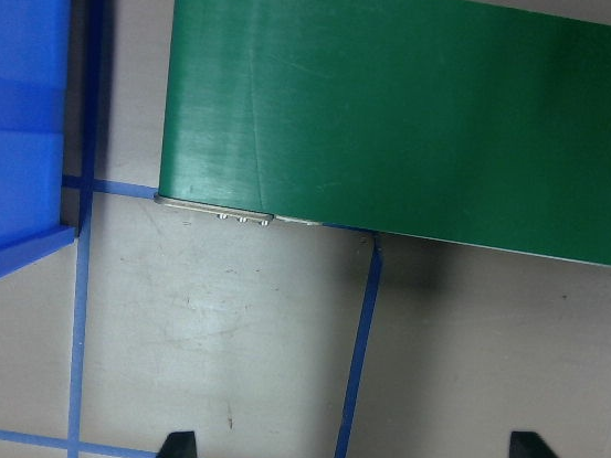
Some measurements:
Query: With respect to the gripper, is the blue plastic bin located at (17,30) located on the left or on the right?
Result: For the blue plastic bin located at (17,30), it's left.
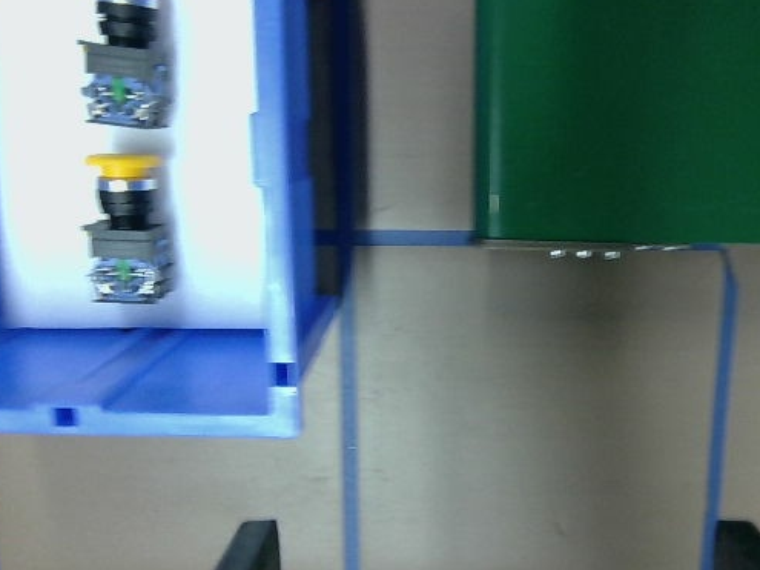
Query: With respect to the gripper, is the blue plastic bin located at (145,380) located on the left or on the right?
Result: For the blue plastic bin located at (145,380), it's left.
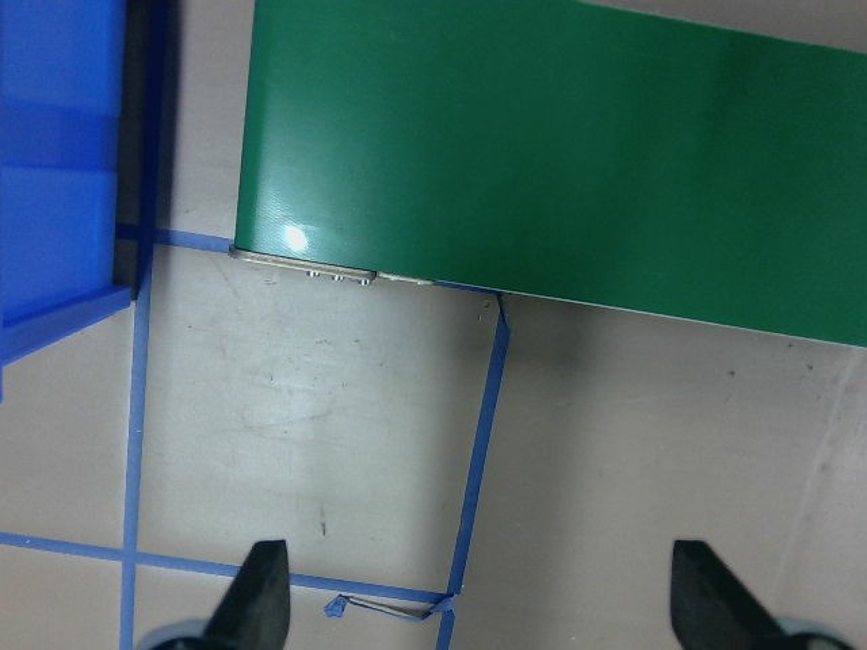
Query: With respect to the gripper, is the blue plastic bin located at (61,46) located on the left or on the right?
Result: For the blue plastic bin located at (61,46), it's left.
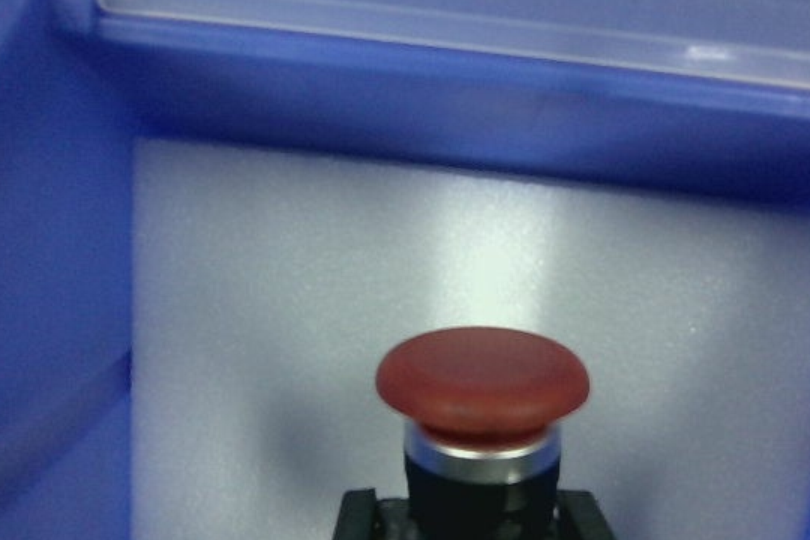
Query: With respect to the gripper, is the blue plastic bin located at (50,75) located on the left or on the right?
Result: For the blue plastic bin located at (50,75), it's left.
